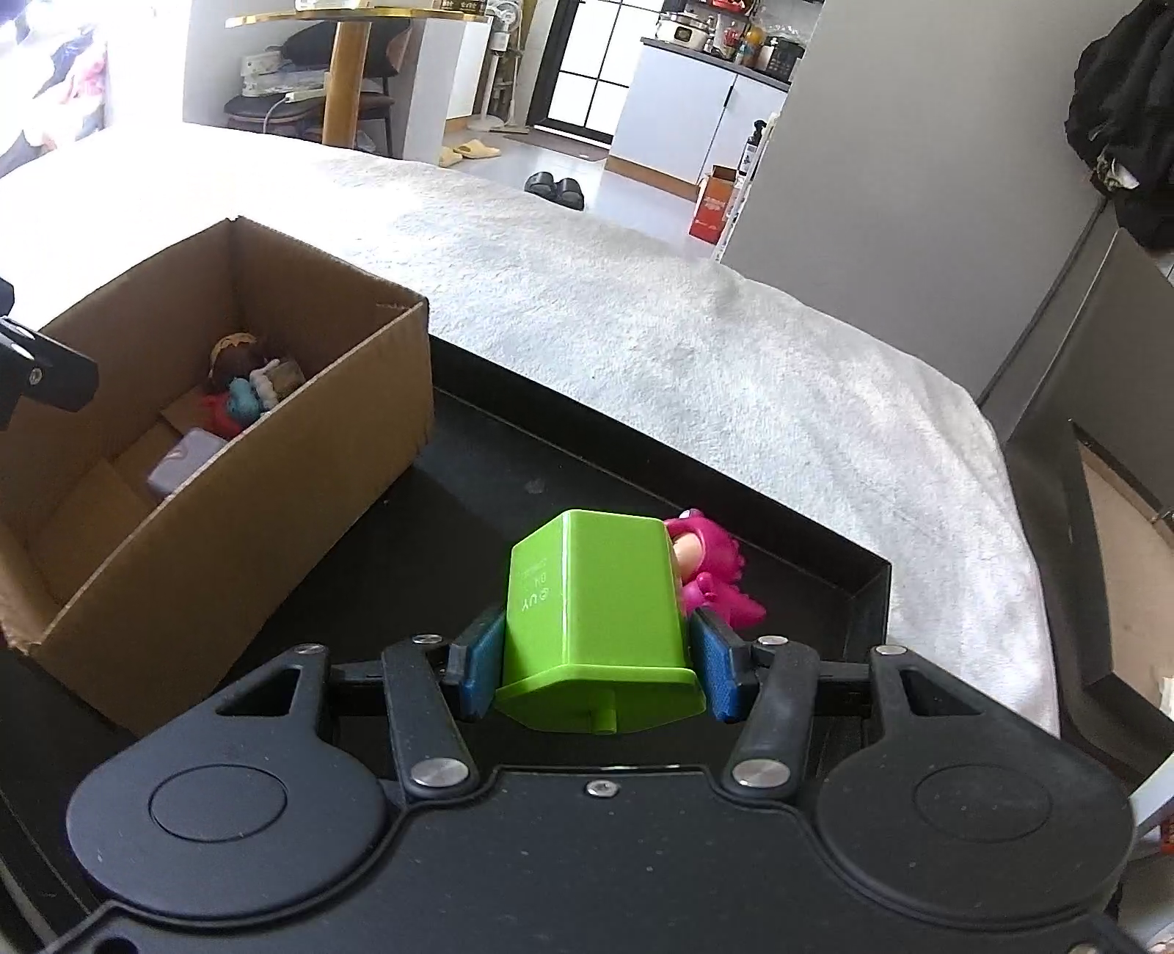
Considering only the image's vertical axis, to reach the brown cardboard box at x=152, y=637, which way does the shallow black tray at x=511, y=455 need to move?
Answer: down
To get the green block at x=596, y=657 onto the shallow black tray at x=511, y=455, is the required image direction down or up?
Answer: up
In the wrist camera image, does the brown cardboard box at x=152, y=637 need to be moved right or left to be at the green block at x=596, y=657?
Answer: right
